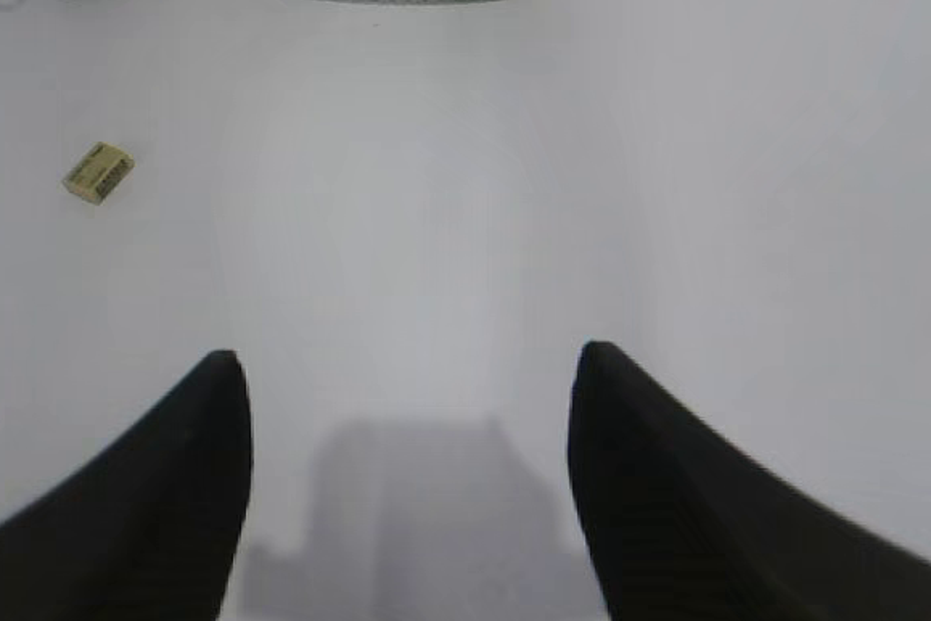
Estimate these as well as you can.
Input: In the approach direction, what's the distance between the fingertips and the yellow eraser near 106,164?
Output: roughly 12 inches
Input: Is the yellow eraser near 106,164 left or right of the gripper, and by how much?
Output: left 6 inches
